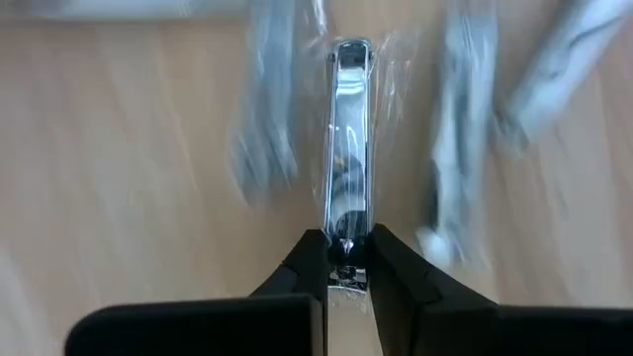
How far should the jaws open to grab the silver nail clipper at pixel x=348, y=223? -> 0.014m
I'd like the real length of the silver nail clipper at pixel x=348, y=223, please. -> 0.076m
